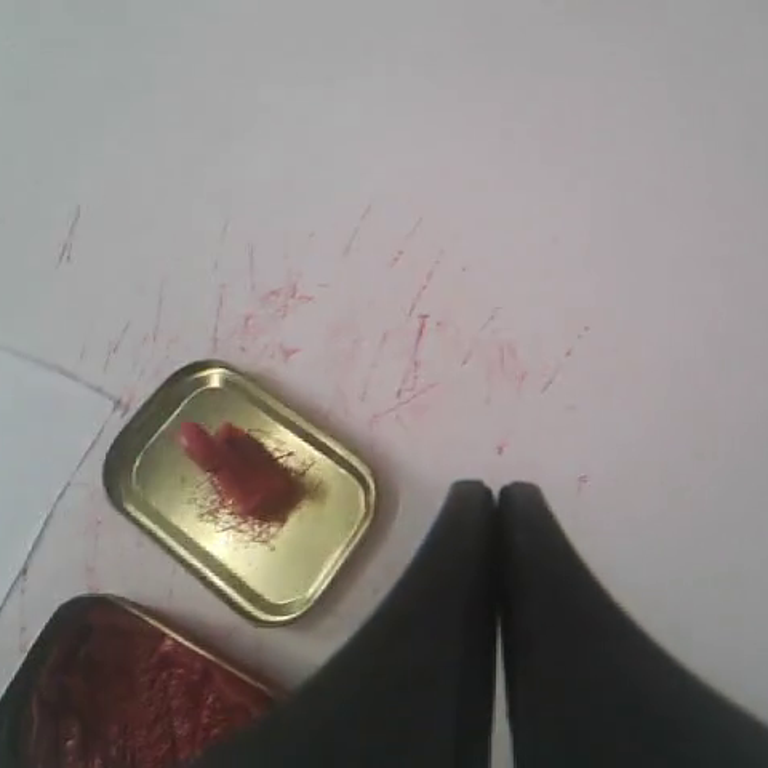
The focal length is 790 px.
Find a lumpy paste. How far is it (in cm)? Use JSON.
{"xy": [127, 696], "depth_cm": 33.9}
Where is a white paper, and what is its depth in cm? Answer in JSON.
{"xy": [37, 416], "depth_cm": 40.5}
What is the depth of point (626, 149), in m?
0.42
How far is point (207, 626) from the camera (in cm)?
35.0
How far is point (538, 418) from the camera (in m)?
0.36
